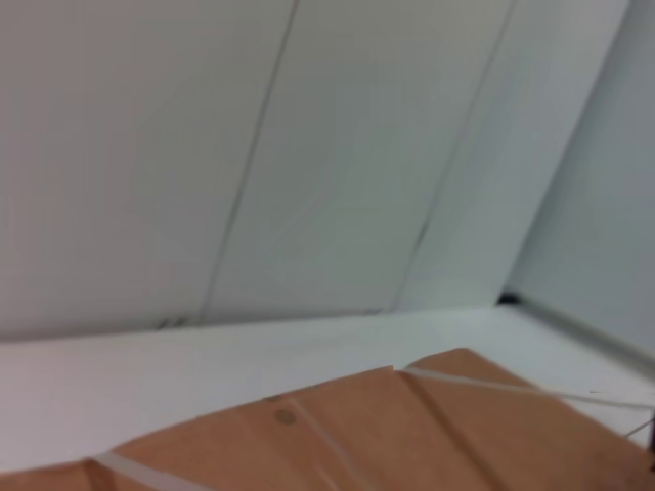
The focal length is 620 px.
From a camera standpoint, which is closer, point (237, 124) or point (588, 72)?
point (237, 124)

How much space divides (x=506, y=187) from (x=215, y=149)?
49.3cm

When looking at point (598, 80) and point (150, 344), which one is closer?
point (150, 344)

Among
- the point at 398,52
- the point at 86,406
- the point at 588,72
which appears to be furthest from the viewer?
the point at 588,72

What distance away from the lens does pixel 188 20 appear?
20.07 inches

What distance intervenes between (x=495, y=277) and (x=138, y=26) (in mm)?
702

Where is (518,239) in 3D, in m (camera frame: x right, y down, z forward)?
(0.315, -0.013, 0.997)

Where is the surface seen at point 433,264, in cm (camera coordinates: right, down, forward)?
(15.7, 2.3, 86.9)

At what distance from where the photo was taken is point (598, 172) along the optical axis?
99.0 centimetres

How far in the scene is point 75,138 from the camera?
48.9 cm

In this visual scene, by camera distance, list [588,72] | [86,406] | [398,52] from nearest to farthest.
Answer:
[86,406]
[398,52]
[588,72]

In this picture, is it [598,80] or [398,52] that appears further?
[598,80]

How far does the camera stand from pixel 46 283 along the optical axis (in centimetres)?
52.6

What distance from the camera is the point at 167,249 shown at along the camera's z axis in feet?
1.93

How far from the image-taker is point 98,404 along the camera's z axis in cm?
47.4

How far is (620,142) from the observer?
967mm

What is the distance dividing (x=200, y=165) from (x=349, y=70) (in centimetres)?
18.0

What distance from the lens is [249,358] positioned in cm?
61.0

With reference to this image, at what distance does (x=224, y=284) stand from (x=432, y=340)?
29.2 centimetres

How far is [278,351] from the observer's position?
0.64 m

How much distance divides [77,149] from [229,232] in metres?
0.17

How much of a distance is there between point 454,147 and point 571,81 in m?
0.25

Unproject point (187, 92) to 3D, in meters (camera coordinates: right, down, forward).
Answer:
(-0.113, -0.133, 0.532)
